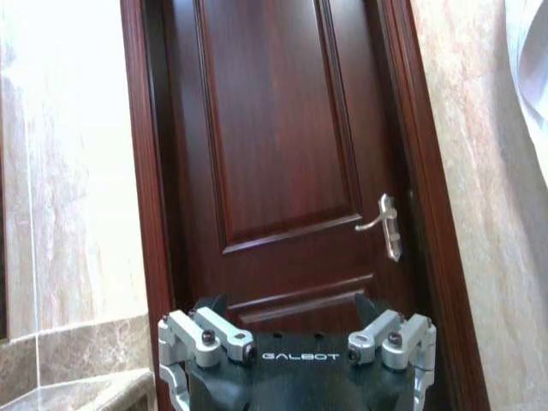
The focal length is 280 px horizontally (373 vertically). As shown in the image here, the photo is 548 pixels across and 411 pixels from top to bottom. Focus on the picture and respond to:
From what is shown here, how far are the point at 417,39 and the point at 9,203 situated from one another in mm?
1275

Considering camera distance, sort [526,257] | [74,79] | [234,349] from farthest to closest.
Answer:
[74,79] → [526,257] → [234,349]

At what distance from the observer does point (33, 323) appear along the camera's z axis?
86.2 cm

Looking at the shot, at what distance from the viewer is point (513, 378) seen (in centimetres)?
64.4

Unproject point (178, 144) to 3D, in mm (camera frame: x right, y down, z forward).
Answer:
(-340, -164, 952)

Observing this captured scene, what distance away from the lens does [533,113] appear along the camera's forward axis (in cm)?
67.9

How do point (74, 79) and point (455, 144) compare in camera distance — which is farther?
point (74, 79)

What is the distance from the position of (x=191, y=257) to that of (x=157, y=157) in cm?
25.9

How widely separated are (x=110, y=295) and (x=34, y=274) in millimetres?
282

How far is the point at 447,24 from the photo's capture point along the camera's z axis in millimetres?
733

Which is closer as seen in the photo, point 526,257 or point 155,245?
point 526,257

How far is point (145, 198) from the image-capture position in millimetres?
833

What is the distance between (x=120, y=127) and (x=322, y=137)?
650 millimetres

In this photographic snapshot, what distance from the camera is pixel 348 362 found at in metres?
0.127

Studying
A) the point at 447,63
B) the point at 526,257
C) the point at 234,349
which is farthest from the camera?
the point at 447,63

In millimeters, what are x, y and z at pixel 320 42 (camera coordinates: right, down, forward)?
(138, -398, 891)

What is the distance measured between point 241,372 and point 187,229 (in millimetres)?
835

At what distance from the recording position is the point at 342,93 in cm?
86.5

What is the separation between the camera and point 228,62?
0.946 m

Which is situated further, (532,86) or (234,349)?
(532,86)

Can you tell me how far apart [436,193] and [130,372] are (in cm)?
89.8

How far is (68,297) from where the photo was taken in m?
0.860

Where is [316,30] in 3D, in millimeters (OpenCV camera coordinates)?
(125, -430, 896)
